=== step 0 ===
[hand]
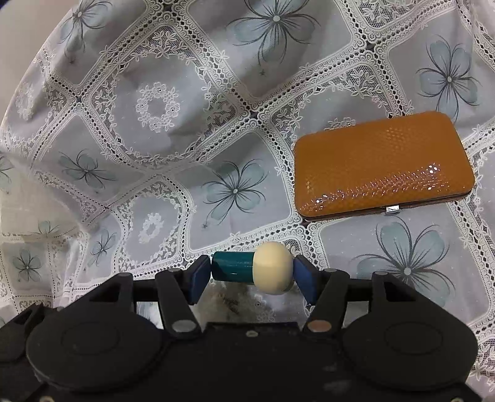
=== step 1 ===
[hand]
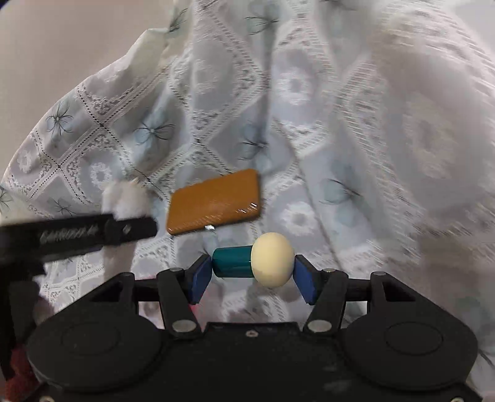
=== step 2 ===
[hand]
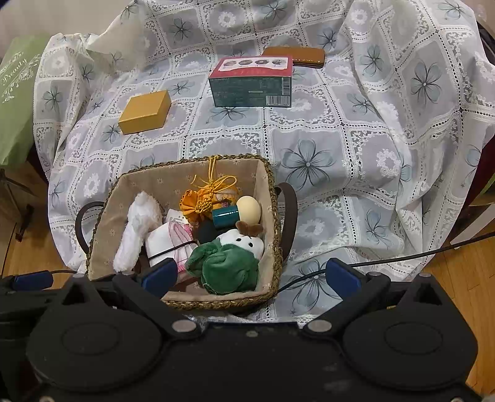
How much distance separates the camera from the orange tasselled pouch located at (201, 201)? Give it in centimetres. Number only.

28.7

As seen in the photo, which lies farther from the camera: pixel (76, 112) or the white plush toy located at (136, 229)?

pixel (76, 112)

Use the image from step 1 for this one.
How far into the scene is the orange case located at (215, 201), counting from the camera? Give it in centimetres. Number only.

33.2

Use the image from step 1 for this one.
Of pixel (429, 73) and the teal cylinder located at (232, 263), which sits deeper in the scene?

teal cylinder located at (232, 263)

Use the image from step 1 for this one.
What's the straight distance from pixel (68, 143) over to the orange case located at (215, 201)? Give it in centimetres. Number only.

26.5

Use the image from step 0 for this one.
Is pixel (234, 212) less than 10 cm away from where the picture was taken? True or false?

False.

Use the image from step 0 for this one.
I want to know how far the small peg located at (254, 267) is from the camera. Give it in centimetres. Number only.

14.2

